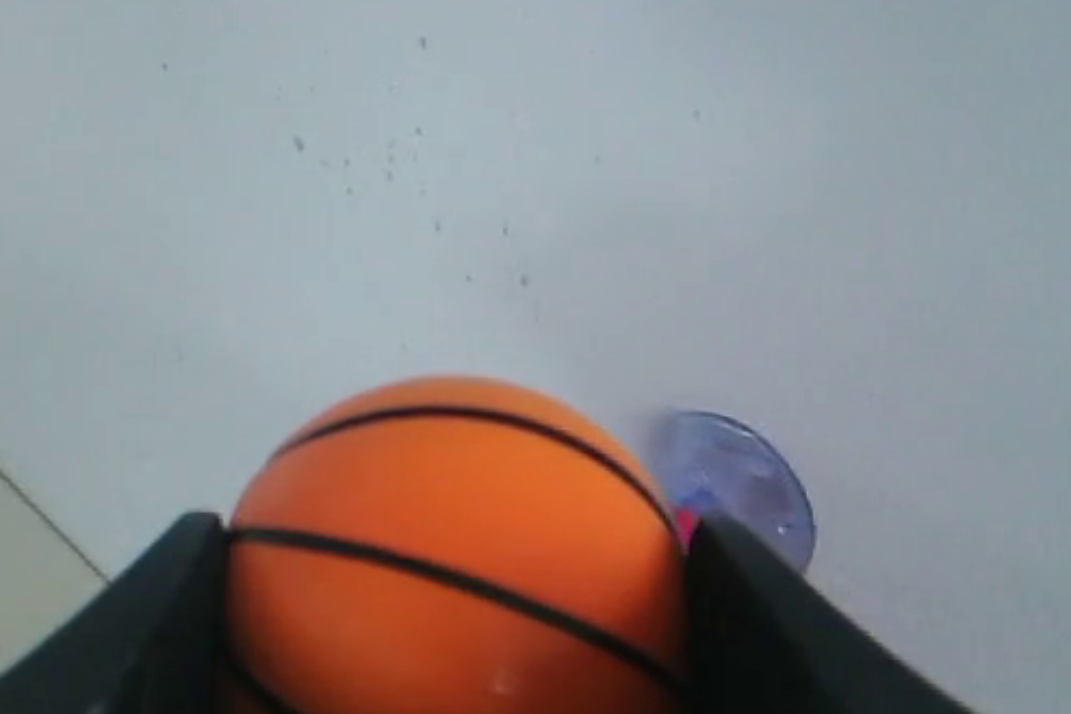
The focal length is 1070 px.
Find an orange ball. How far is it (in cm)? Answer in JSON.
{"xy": [454, 660], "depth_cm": 9.3}
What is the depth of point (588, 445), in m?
0.112
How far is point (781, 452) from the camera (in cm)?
21.9
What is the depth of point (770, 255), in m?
0.206
